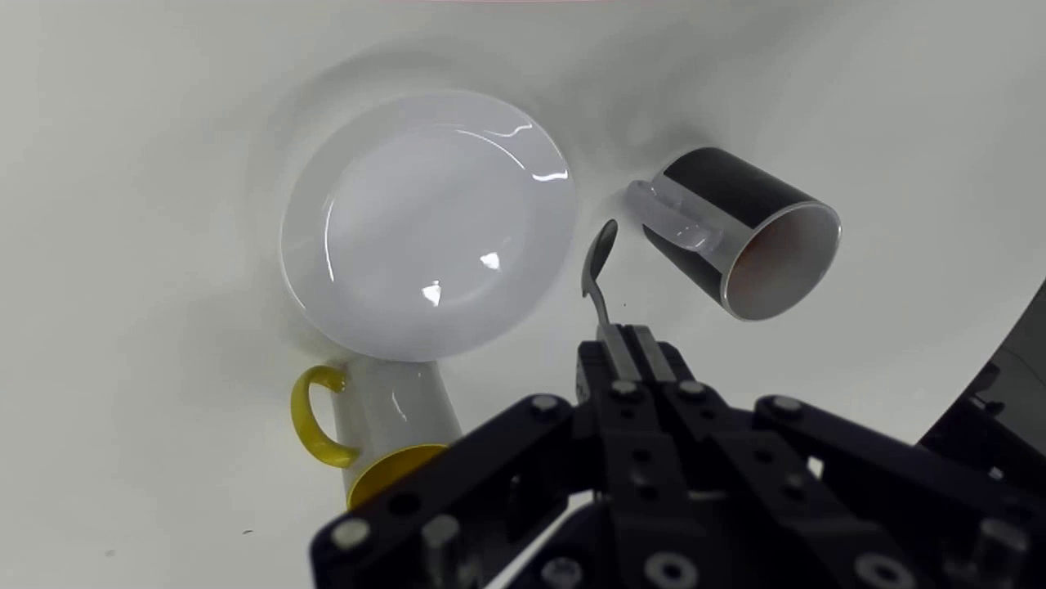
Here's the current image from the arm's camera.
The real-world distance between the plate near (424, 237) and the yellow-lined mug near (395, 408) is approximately 11.2 cm.
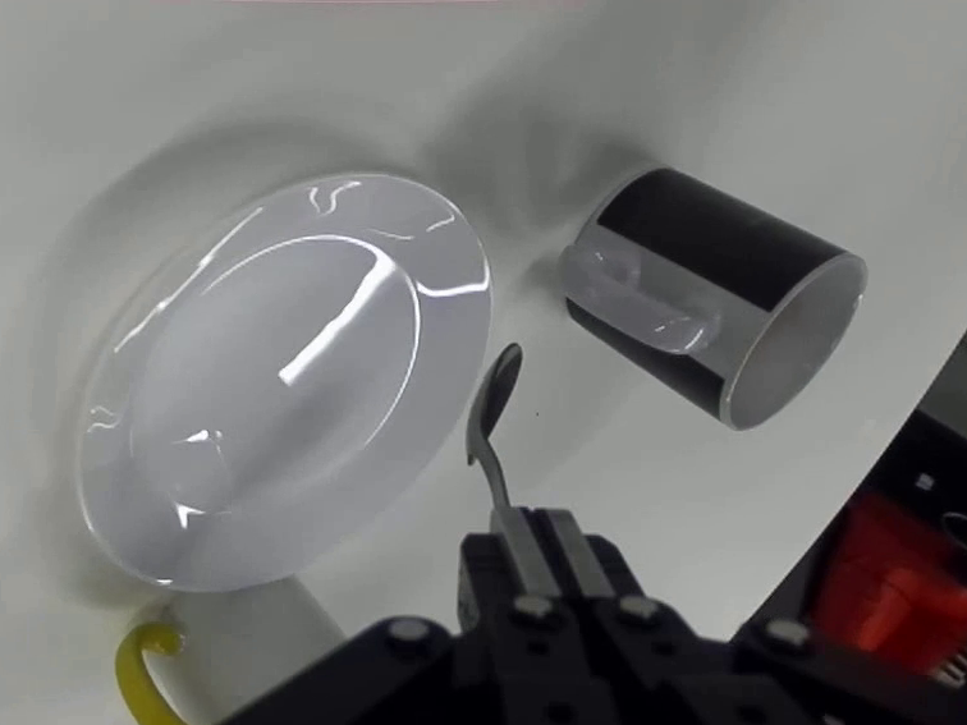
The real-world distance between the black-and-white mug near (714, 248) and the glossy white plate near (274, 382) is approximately 19.6 cm.
